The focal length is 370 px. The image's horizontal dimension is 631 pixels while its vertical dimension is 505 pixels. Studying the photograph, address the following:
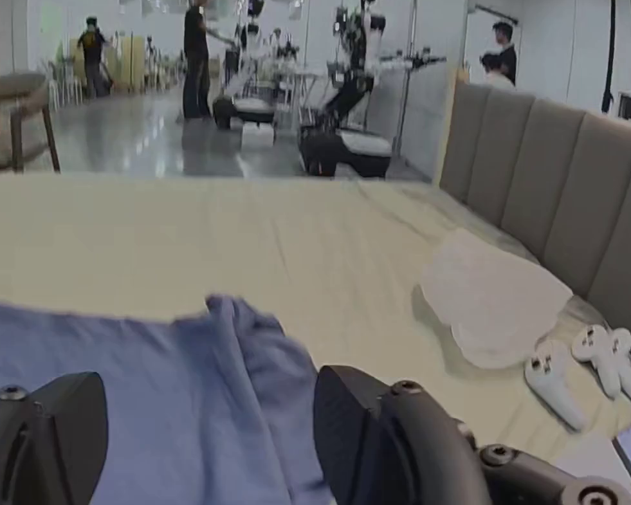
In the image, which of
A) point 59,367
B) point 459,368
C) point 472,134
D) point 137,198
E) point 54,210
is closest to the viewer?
point 59,367

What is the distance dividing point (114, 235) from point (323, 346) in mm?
439

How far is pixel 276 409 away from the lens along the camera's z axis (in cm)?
37.0

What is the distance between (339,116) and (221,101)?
180.9 centimetres

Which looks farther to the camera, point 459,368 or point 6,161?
point 6,161

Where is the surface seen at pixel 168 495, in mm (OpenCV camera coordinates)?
(-111, 217, 259)

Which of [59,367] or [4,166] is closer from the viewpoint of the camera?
[59,367]

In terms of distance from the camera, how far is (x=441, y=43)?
257.6 centimetres

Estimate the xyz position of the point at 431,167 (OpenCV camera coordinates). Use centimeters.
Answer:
(99.0, -67.0, 294.0)

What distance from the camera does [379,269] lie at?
668mm

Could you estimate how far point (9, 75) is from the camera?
4.016 ft

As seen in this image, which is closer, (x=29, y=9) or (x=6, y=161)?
(x=6, y=161)

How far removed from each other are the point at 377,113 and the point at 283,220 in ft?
11.915

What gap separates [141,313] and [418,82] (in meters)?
3.301

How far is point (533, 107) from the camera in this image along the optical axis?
0.762 metres

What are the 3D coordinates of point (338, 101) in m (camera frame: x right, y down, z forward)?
(0.211, -1.109, 2.604)

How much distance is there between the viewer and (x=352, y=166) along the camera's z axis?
2645 millimetres

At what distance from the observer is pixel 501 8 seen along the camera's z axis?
6.565 m

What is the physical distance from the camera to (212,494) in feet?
0.893

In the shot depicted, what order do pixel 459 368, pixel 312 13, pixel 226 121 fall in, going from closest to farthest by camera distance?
pixel 459 368 < pixel 226 121 < pixel 312 13

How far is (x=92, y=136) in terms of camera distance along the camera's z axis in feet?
11.191

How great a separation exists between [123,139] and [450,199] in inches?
137.64

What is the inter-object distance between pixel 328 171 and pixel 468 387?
234.3 cm
